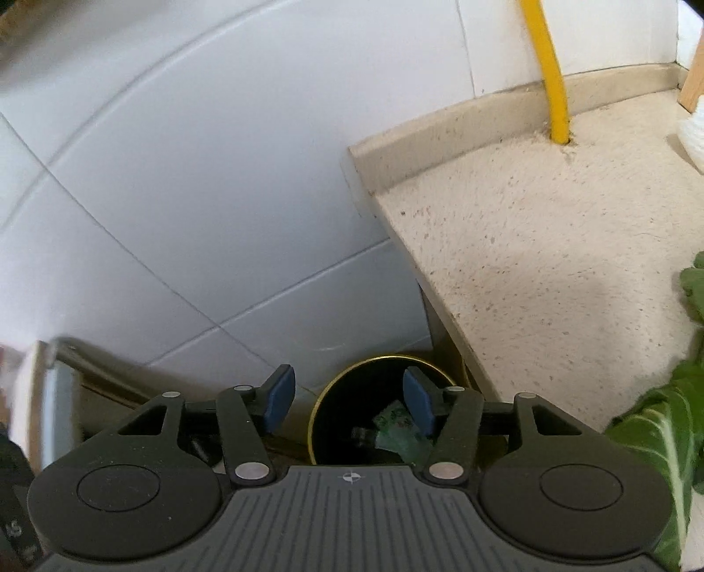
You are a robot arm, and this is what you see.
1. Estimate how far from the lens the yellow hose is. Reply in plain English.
Along the camera's viewing axis, the yellow hose is 19.2 cm out.
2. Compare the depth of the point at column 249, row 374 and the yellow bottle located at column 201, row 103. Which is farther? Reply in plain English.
I can't tell, because I don't see any yellow bottle.
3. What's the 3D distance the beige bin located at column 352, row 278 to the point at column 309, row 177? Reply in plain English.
I don't see a beige bin.
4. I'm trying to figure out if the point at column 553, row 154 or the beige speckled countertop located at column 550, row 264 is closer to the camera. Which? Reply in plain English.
Comparing how far the point at column 553, row 154 and the beige speckled countertop located at column 550, row 264 are from the camera, the nearer is the beige speckled countertop located at column 550, row 264.
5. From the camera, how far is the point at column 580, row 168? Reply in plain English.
The image puts the point at column 580, row 168 at a depth of 21.0 cm.
